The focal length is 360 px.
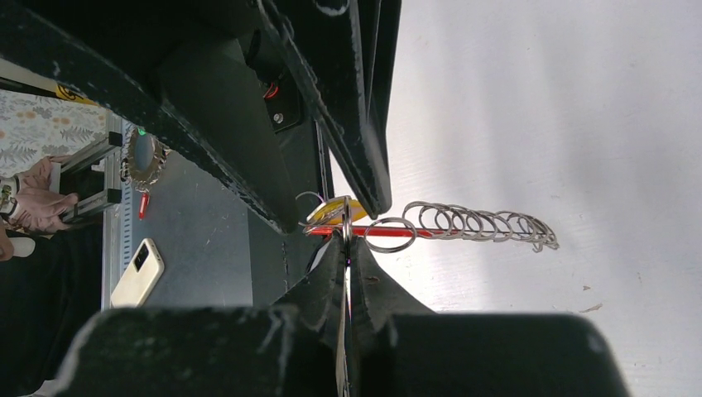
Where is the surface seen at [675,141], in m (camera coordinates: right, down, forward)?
(0.242, -0.045, 0.264)

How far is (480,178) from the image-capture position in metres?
0.34

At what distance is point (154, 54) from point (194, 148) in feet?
0.09

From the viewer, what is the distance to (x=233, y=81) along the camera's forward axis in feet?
0.40

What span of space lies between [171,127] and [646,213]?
0.32 m

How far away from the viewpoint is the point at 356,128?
0.10 meters

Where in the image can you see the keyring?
(473, 224)

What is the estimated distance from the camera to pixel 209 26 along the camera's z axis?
117 mm

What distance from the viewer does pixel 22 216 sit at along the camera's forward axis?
81.8cm

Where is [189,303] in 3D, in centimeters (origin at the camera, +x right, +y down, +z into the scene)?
(-25.9, 16.3, 57.1)

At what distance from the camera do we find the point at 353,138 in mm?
102

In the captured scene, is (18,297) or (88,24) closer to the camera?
(88,24)

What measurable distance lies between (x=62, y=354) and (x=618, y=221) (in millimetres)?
1041

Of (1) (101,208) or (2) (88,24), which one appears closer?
(2) (88,24)

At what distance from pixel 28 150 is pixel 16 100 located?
12.04 inches

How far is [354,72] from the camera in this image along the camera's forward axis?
0.09 metres

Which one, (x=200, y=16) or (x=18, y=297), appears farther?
(x=18, y=297)

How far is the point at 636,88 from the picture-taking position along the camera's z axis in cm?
28.1
